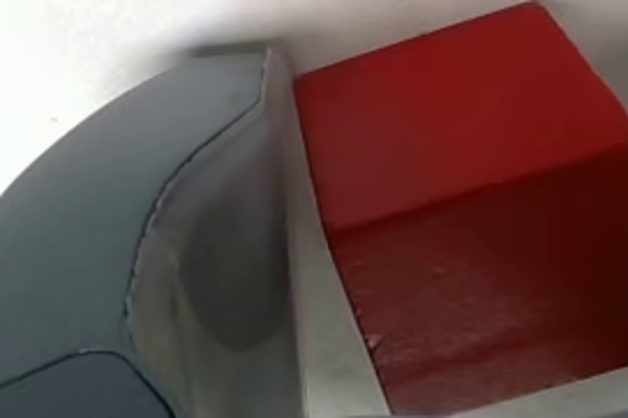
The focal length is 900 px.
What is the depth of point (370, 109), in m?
0.13
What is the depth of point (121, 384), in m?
0.07
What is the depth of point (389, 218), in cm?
10.8
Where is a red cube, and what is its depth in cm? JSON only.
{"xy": [481, 178], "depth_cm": 10.8}
